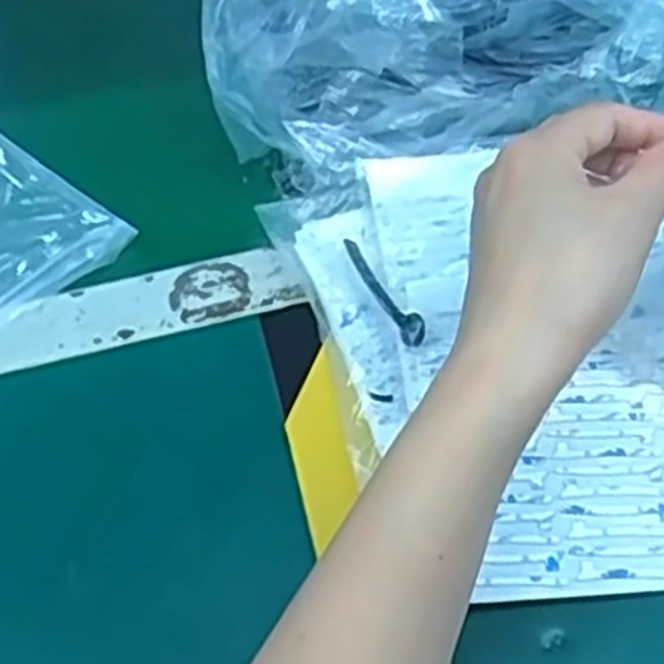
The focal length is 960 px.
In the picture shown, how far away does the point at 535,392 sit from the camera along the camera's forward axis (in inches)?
11.59

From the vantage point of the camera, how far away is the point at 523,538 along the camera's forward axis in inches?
15.17

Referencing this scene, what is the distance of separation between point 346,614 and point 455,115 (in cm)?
29.7

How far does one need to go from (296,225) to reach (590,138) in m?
0.196

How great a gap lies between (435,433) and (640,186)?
0.109 metres

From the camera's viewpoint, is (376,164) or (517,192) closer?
(517,192)

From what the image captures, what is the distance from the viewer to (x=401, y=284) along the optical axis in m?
0.453

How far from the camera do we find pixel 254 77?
49.1 cm

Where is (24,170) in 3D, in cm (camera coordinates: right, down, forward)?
(-17.7, -9.4, 55.0)

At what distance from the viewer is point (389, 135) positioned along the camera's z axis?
504mm

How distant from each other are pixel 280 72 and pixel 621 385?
0.751ft

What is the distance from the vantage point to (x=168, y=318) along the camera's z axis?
47.3 cm

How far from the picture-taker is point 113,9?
30.79 inches

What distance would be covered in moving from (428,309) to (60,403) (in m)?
0.173

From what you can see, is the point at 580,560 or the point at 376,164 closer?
the point at 580,560

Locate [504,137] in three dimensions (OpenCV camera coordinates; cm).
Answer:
(9.3, -10.4, 50.3)

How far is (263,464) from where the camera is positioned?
42.2cm

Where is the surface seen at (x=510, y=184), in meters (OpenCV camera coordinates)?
(0.059, -0.049, 0.313)

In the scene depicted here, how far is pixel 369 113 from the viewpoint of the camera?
502 millimetres

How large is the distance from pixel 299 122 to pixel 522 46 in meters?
0.123

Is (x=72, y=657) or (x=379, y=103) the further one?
(x=379, y=103)

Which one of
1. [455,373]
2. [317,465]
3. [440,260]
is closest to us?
[455,373]

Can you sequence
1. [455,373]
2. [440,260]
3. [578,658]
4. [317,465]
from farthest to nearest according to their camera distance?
[440,260] > [317,465] > [578,658] > [455,373]
